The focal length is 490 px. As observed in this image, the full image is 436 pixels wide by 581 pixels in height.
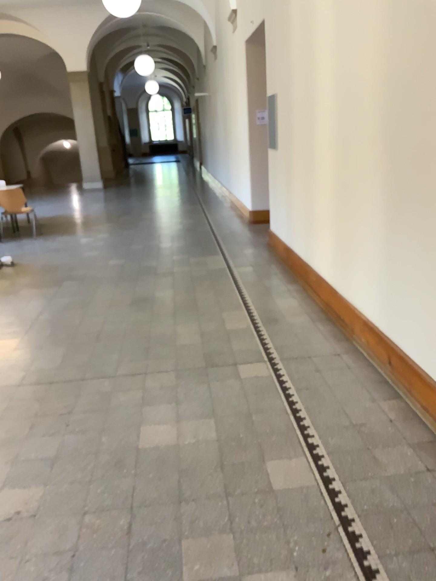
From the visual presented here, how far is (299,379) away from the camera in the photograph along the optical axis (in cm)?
299

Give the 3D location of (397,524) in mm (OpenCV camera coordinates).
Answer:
(693, 924, 1868)

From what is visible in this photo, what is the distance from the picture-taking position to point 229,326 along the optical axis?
386cm

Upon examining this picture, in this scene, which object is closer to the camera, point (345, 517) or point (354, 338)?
point (345, 517)

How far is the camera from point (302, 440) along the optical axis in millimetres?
2406

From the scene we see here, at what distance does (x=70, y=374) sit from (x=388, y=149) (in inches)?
95.0

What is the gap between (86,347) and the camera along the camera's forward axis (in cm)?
362

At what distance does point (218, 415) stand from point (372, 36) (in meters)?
2.34

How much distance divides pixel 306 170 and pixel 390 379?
87.5 inches

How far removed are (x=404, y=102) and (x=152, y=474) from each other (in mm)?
2236

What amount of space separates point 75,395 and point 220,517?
4.45 ft

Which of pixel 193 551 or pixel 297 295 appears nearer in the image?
pixel 193 551

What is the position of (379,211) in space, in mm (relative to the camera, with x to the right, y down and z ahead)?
(979, -441, 2932)

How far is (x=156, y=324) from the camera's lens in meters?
3.98

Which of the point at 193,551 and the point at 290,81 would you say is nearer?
the point at 193,551

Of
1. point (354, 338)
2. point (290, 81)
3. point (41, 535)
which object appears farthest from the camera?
point (290, 81)

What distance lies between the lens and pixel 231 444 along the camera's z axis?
242 centimetres

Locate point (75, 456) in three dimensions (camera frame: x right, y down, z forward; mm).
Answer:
(-701, 849, 2396)

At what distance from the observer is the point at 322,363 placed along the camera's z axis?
316 cm

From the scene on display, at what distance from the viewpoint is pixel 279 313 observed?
13.4ft

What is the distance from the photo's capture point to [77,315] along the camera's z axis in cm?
428

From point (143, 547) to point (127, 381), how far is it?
1.34 m

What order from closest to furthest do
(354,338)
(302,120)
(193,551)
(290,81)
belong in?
(193,551) → (354,338) → (302,120) → (290,81)
